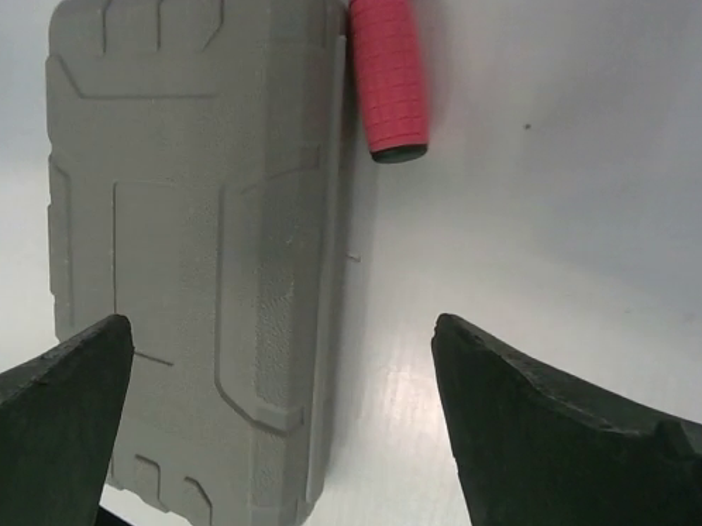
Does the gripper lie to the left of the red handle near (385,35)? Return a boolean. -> True
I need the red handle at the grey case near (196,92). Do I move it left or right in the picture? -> left
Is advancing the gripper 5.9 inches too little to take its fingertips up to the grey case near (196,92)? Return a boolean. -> False
